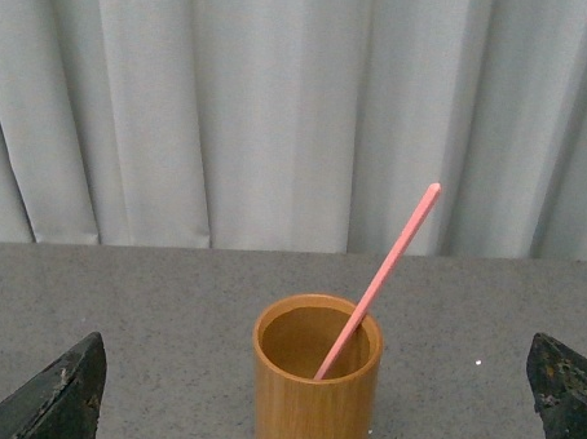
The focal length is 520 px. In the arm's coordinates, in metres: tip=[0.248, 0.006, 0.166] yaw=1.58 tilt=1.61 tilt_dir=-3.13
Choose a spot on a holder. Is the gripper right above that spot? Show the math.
Holder: at (316, 420)
Where the gripper would land: below the picture
Gap right in the picture: about 0.017 m
Gap up in the picture: about 0.139 m
Picture right, in the arm's axes = (cos(yaw), sin(yaw)) = (cos(1.58), sin(1.58)) = (-0.009, 1.000)
Picture up, in the arm's axes = (-sin(yaw), cos(yaw)) = (-1.000, -0.009)
Move = gap right * picture right + gap up * picture up = 0.017 * (-0.009, 1.000) + 0.139 * (-1.000, -0.009) = (-0.139, 0.016) m
New position = tip + move = (0.248, 0.006) + (-0.139, 0.016) = (0.109, 0.022) m
Distance to move = sqrt((-0.139)^2 + 0.016^2) = 0.140 m
Lined up (within 0.02 m)? 0.140 >= 0.02, so no
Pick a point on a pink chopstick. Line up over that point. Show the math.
Pink chopstick: at (388, 270)
Where the gripper would land: below the picture
Gap right in the picture: about 0.067 m
Gap up in the picture: about 0.195 m
Picture right, in the arm's axes = (cos(yaw), sin(yaw)) = (cos(1.58), sin(1.58)) = (-0.009, 1.000)
Picture up, in the arm's axes = (-sin(yaw), cos(yaw)) = (-1.000, -0.009)
Move = gap right * picture right + gap up * picture up = 0.067 * (-0.009, 1.000) + 0.195 * (-1.000, -0.009) = (-0.196, 0.065) m
New position = tip + move = (0.248, 0.006) + (-0.196, 0.065) = (0.052, 0.071) m
Distance to move = sqrt((-0.196)^2 + 0.065^2) = 0.206 m
Lined up to begin with (within 0.02 m)? 0.206 >= 0.02, so no
